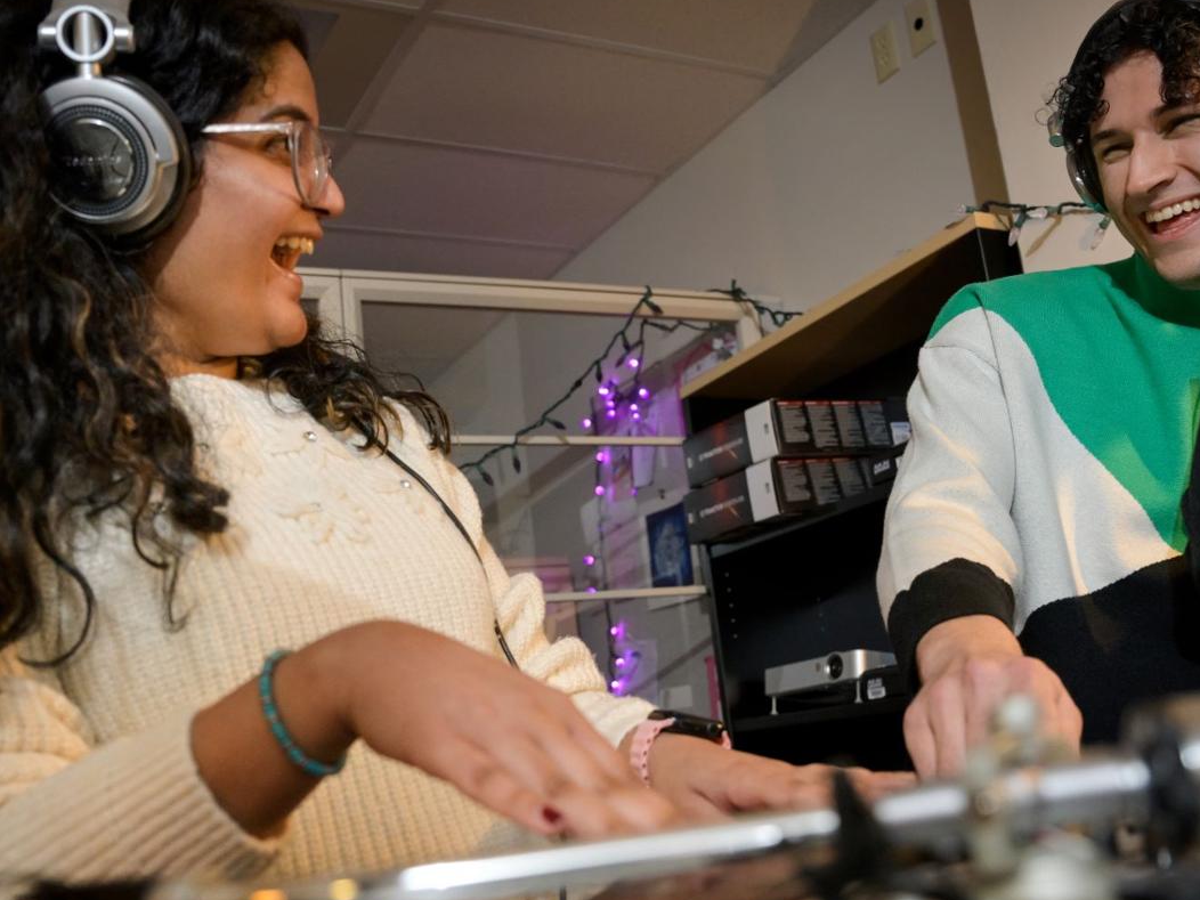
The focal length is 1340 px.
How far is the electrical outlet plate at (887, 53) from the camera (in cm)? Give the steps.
Endpoints: (879, 26), (890, 79)
Actual size ≈ 11.9 cm
Size in pixels = sqrt((890 - 879)^2 + (79 - 26)^2) = 54 px
Depth = focal length * actual size / size in pixels = 1340 * 11.9 / 54 = 295.3 cm
